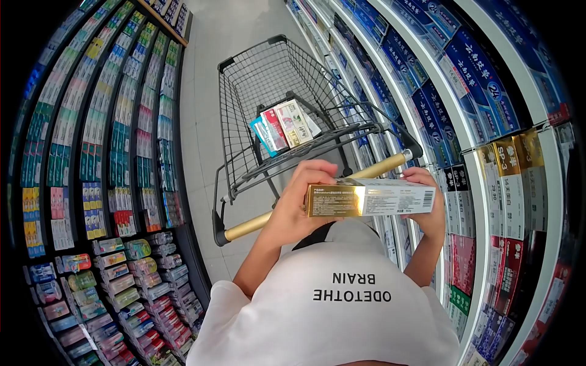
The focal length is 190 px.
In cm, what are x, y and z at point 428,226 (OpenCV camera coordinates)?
(22.2, 6.0, 25.0)

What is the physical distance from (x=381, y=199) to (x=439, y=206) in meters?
0.124

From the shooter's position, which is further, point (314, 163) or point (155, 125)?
point (155, 125)

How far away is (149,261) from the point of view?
941 mm

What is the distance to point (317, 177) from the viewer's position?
0.719ft

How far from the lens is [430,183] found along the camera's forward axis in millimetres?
240

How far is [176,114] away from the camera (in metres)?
1.473

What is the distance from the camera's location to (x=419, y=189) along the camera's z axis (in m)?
0.227

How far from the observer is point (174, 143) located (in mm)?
1425

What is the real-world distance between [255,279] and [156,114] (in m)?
1.693

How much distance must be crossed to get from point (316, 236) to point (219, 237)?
0.713ft

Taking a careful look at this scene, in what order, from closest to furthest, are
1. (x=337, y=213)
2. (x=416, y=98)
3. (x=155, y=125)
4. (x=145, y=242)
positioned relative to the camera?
(x=337, y=213) < (x=416, y=98) < (x=145, y=242) < (x=155, y=125)

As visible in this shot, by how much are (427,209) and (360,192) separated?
5.11 inches

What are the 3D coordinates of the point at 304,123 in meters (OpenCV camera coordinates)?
(0.043, -0.315, 0.846)

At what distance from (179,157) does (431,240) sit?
182.8cm

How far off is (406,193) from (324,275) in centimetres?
15.5

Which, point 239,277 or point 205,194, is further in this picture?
point 205,194

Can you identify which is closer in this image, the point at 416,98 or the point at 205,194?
the point at 416,98

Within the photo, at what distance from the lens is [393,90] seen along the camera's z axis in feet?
1.688

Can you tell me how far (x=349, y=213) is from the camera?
226 mm

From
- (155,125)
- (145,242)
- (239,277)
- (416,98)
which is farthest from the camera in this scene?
(155,125)

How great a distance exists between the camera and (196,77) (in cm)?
156.2

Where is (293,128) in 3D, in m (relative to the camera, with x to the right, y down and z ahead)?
(-0.009, -0.289, 0.841)
